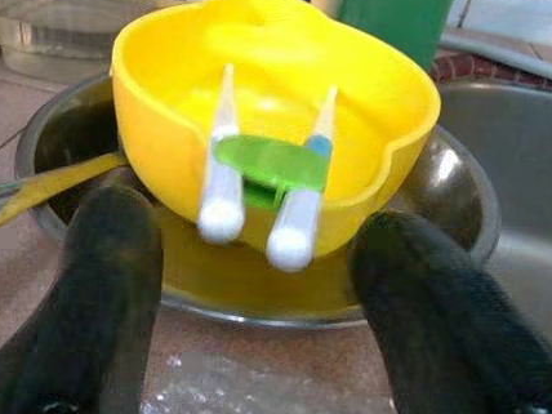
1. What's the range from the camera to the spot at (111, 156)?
About 17.3 centimetres.
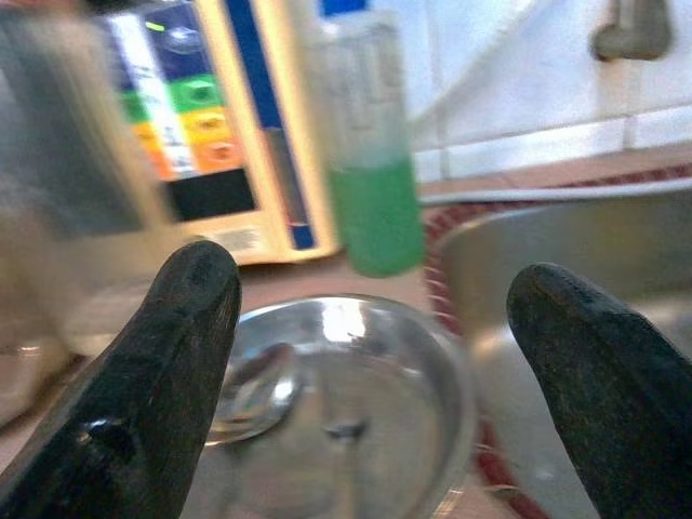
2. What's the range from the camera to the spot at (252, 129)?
About 27.7 centimetres.
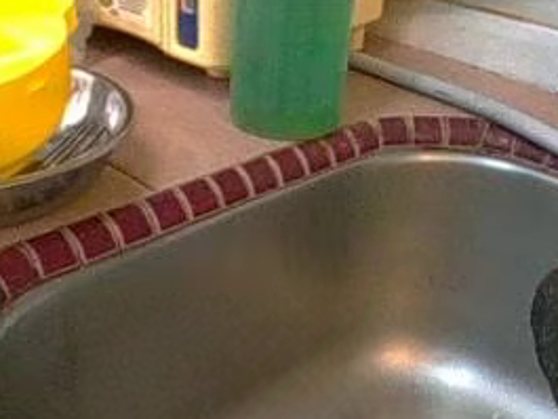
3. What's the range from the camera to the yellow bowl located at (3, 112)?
About 32.7 centimetres.
